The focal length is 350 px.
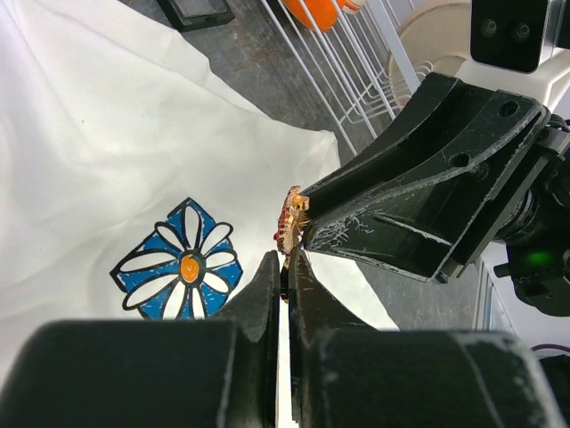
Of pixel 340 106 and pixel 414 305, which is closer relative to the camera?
pixel 340 106

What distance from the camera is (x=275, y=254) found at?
14.3 centimetres

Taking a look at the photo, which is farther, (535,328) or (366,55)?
(535,328)

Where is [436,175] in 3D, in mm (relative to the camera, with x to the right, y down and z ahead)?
(66, -18, 157)

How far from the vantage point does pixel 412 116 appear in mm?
191

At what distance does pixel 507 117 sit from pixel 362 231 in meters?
0.084

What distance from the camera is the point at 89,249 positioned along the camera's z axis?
6.90 inches

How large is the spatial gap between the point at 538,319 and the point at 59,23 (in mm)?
953

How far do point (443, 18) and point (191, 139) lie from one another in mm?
380

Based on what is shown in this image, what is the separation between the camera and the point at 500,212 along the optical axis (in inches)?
6.96

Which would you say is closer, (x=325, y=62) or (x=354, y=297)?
(x=354, y=297)

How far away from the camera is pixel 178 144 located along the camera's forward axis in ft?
0.749

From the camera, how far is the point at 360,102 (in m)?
0.472

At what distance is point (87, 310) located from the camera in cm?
16.8

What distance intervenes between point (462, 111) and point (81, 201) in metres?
0.206

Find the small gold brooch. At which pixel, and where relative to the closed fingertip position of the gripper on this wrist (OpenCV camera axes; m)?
(289, 223), offset (0.002, -0.016, -0.016)

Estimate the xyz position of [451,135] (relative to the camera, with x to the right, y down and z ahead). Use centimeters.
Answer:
(8.8, -4.3, 18.9)

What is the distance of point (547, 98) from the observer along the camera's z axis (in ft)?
0.574
